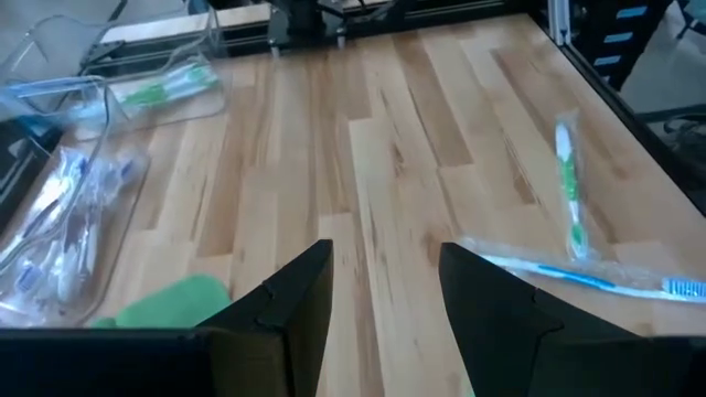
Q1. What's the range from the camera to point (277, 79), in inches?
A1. 21.0 inches.

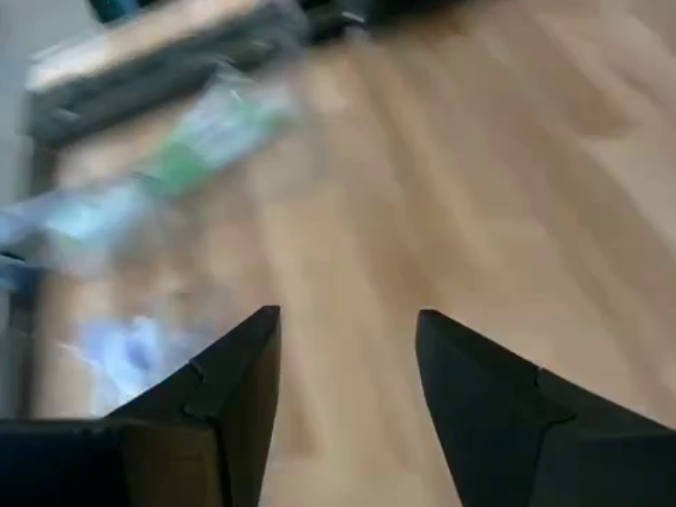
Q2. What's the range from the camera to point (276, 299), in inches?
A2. 11.8 inches.

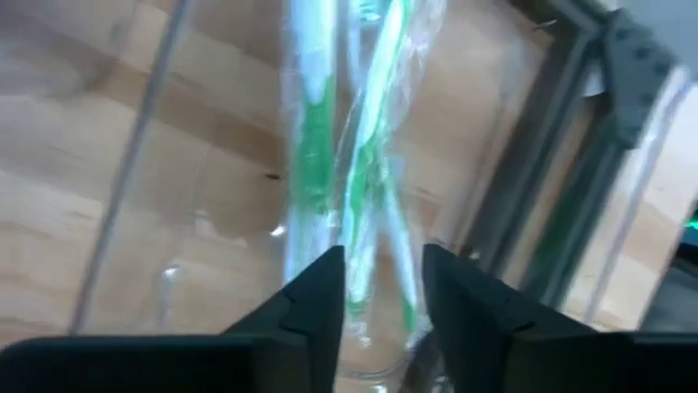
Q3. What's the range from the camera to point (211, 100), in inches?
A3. 6.1 inches.

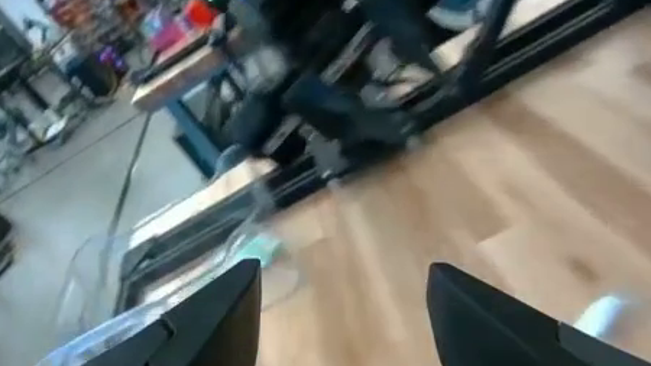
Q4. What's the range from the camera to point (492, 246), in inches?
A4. 15.9 inches.

